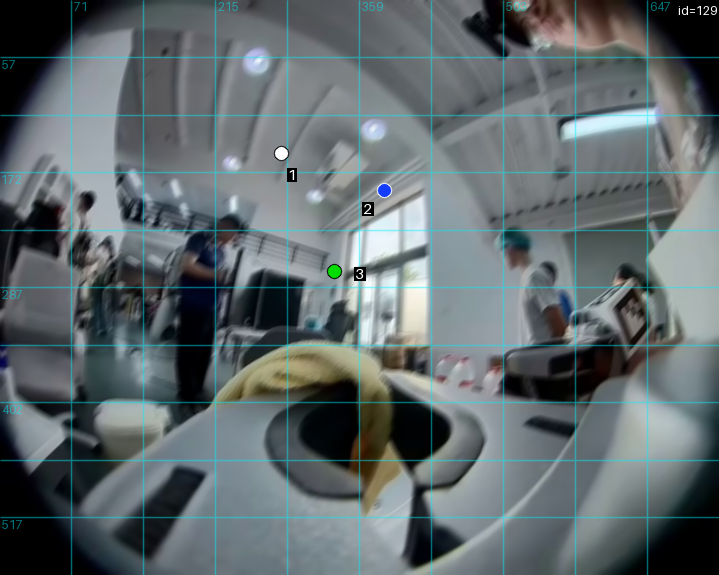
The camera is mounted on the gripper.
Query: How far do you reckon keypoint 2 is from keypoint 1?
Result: 3.93m.
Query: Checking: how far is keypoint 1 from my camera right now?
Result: 4.70m.
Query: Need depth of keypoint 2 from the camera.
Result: 4.69m.
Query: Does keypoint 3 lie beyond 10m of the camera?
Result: No.
